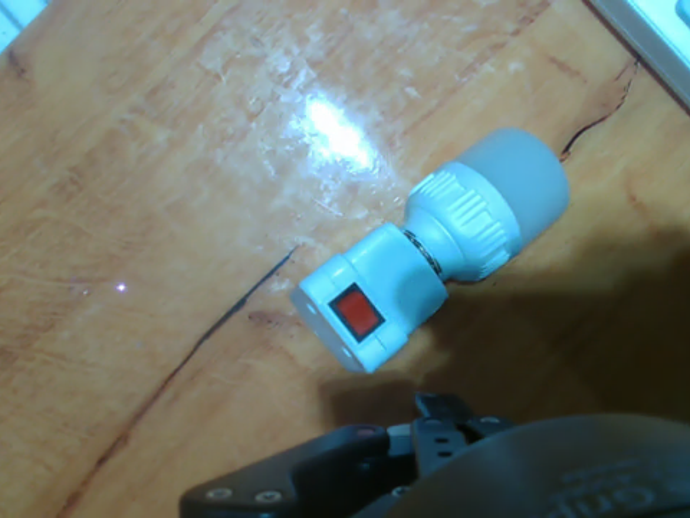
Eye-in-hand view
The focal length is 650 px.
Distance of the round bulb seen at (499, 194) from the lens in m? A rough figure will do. approx. 0.26 m
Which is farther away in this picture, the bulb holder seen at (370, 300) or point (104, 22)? point (104, 22)
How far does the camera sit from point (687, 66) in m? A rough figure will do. approx. 0.27 m
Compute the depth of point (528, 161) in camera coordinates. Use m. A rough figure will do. approx. 0.26 m
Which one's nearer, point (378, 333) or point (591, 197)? point (378, 333)
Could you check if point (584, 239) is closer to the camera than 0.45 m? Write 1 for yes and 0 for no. 1
